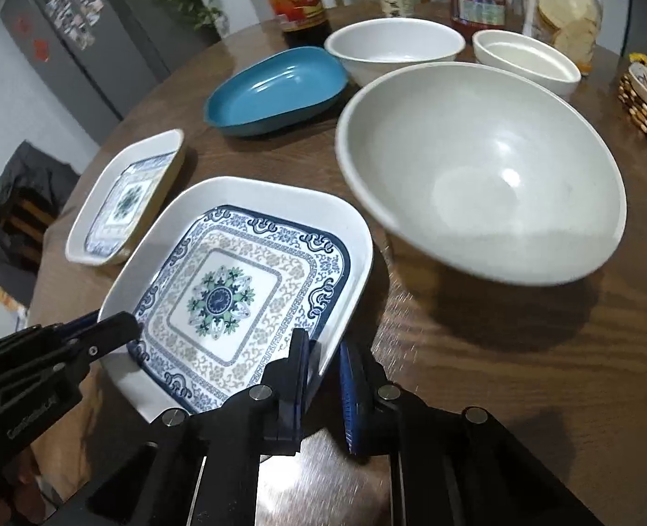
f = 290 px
Tell me how far into the scene pixel (x=359, y=427) sits, measured from the camera.
I'd estimate 0.067 m.

How far does the camera sit from pixel (x=424, y=224)?
The depth is 0.136 m.

does pixel (x=528, y=281) sit closer to the lens than pixel (x=383, y=230) does
Yes.

Tell me the distance from the viewpoint to pixel (x=137, y=211).
Close to 0.215 m.

Between pixel (x=137, y=211) and pixel (x=383, y=230), how far is it?
They're about 0.210 m apart.

Give me the range from the camera to pixel (x=94, y=126).
Maybe 1.084 m.

